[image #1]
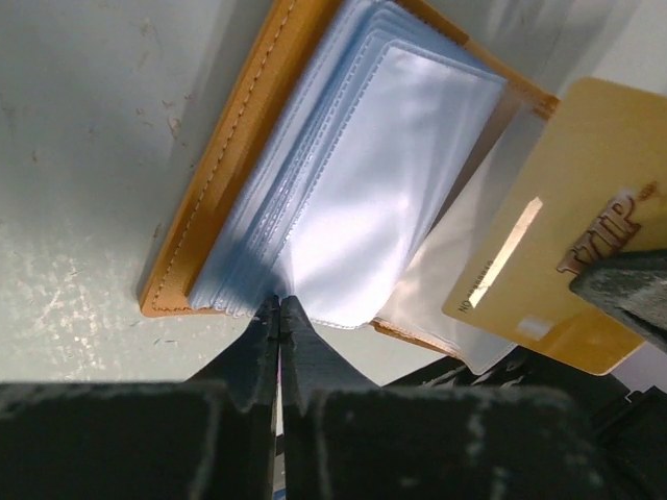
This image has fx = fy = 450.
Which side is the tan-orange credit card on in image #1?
right
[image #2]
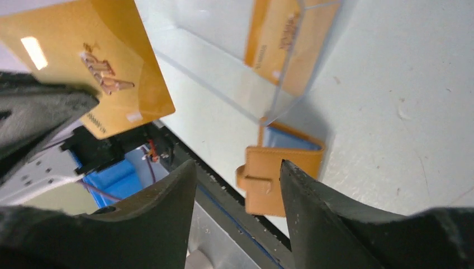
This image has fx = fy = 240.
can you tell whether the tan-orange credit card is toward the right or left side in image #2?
left
